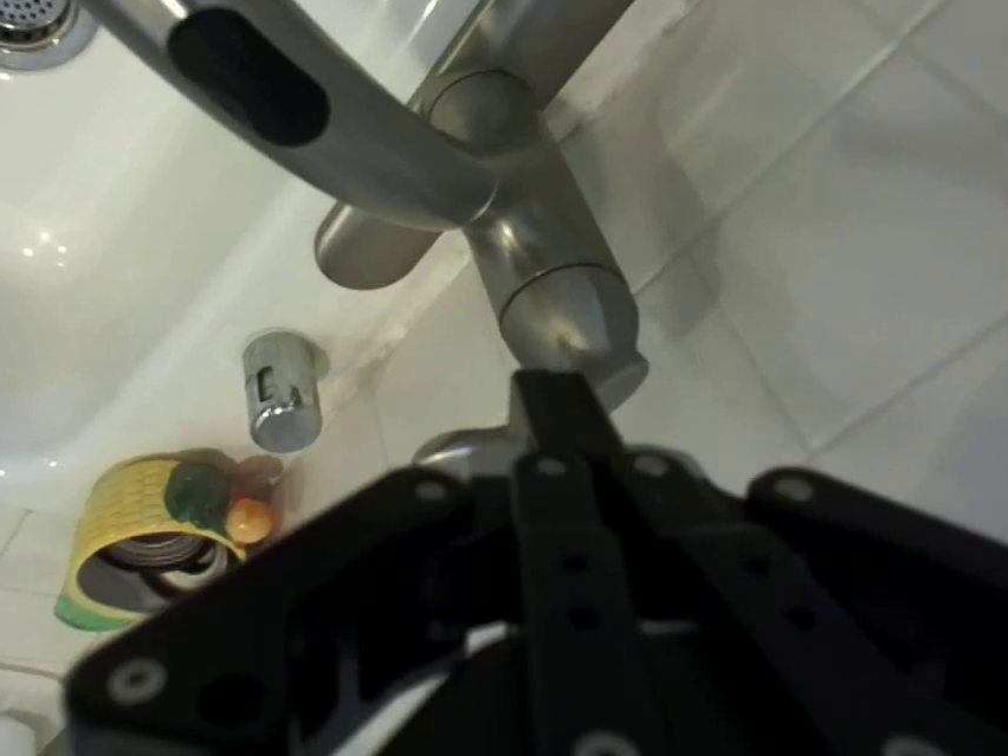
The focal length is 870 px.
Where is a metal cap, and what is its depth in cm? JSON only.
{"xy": [283, 388], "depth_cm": 50.5}
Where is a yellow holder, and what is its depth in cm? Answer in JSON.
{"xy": [148, 543], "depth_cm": 60.2}
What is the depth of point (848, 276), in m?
0.305
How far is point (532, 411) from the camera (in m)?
0.149
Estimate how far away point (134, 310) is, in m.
0.608
